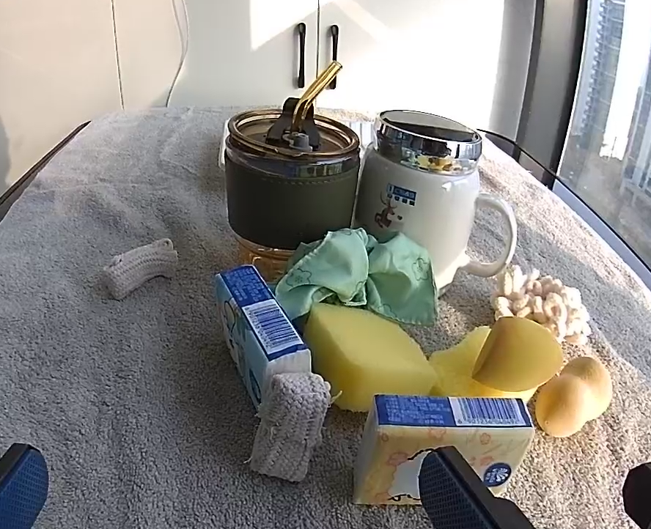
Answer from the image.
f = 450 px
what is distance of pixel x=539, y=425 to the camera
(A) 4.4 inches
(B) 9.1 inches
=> (B)
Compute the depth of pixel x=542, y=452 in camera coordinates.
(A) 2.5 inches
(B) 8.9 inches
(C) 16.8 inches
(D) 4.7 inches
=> (B)
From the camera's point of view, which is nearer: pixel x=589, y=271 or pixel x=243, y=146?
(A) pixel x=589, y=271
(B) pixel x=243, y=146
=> (B)
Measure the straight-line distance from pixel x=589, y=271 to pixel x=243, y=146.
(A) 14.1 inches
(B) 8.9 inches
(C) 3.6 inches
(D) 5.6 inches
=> (A)
